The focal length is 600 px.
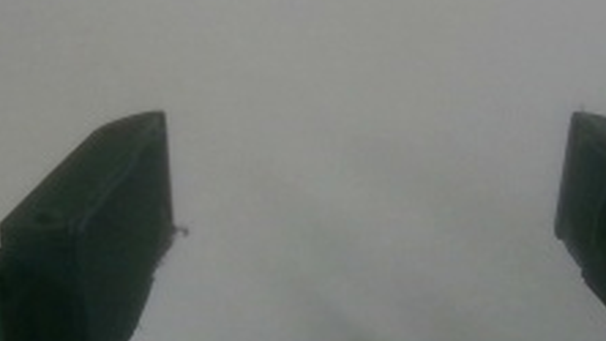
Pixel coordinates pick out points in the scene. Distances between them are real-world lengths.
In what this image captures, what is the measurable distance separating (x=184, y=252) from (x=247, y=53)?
0.289 ft

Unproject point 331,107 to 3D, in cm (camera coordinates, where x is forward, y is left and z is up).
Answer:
(20.9, -1.0, 2.2)

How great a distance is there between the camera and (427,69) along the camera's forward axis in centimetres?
21.8

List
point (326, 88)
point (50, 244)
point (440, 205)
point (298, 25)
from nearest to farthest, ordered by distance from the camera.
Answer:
point (50, 244) → point (440, 205) → point (326, 88) → point (298, 25)

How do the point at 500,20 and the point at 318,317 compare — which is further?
the point at 500,20

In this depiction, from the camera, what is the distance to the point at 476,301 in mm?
163

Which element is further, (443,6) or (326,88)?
(443,6)

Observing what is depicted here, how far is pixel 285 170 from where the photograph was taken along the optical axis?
193mm

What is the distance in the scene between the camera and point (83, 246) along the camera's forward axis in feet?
0.23

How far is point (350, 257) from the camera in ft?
0.57

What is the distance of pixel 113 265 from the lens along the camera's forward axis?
0.255 feet

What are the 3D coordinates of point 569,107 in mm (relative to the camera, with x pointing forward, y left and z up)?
(203, -93, 22)

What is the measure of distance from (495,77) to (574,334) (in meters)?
0.10

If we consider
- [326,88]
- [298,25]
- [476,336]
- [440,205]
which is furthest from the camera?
[298,25]

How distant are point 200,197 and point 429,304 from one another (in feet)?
0.25

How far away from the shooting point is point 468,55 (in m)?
0.22

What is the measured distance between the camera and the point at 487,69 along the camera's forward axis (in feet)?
0.71

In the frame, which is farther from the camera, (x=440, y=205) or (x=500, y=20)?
(x=500, y=20)

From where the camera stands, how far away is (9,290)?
0.229 feet

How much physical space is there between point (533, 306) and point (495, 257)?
0.02m

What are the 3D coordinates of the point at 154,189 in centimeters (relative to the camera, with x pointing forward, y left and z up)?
(9.2, 2.3, -0.3)

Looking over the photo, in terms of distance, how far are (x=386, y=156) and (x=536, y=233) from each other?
51mm
